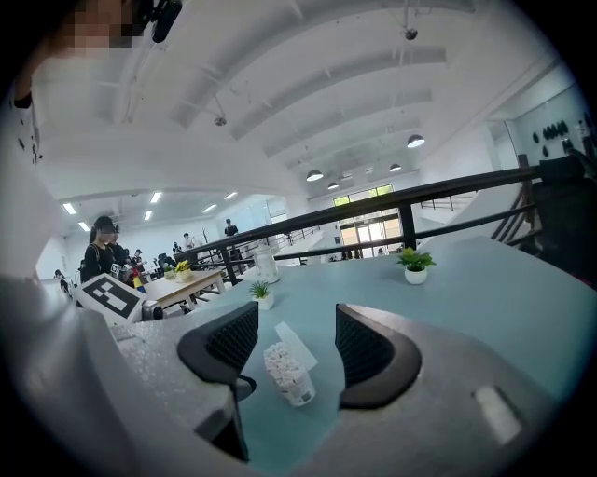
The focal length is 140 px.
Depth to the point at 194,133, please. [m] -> Looks like 2.41 metres.
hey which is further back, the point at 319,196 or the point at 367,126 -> The point at 319,196, I'd say.
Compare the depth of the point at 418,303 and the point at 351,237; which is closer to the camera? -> The point at 418,303 is in front.
